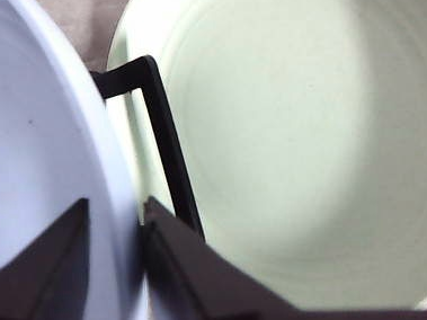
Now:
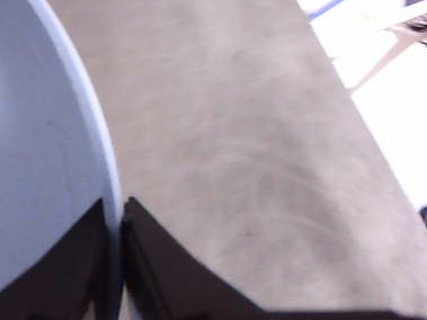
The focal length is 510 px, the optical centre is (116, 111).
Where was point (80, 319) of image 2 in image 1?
on the gripper
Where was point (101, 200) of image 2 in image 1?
on the gripper
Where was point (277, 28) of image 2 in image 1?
out of view
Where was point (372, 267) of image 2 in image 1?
out of view
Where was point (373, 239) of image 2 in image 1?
out of view
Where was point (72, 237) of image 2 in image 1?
on the gripper
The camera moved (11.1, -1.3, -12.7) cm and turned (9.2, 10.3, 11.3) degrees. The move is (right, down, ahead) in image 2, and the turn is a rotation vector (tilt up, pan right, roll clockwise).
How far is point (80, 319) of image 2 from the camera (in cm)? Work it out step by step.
In image 1: it moves with the camera, so can't triangulate
Depth ≈ 8.6 cm
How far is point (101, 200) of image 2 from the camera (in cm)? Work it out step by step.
In image 1: it moves with the camera, so can't triangulate
Depth ≈ 12.7 cm
